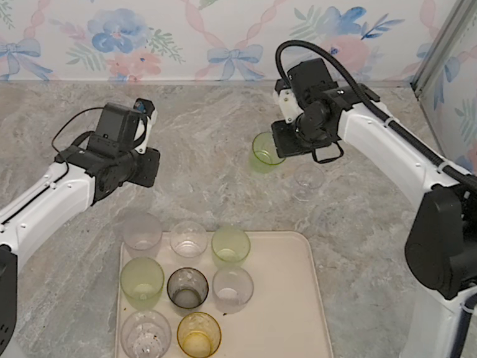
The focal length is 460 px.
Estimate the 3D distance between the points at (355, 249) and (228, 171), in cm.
31.3
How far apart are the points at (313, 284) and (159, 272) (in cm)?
30.7
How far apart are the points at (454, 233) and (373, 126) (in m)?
0.17
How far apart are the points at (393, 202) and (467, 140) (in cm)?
26.1
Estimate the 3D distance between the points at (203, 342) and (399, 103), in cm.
80.7
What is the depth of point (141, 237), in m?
0.94
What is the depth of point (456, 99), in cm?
113.6
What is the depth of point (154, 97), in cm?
122.4
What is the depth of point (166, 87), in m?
1.24
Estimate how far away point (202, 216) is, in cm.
99.7
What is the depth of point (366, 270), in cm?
92.2
